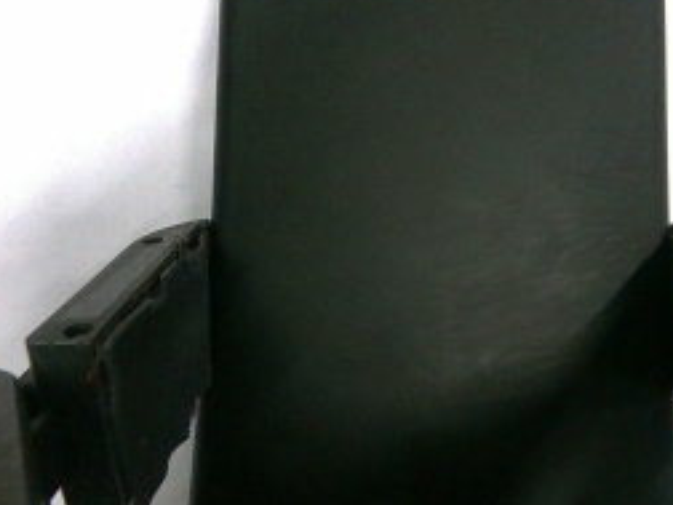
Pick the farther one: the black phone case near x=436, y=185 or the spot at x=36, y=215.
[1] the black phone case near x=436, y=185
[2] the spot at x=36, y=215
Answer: 2
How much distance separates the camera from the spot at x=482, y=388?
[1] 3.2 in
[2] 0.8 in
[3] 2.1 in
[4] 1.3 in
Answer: 1
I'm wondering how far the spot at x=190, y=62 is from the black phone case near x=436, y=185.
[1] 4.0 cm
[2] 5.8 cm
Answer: 2
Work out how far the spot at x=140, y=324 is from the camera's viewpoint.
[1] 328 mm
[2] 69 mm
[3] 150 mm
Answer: 2
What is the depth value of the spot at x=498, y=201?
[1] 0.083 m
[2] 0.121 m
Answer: 1
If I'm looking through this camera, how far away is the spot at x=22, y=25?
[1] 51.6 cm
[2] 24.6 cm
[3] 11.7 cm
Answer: 3
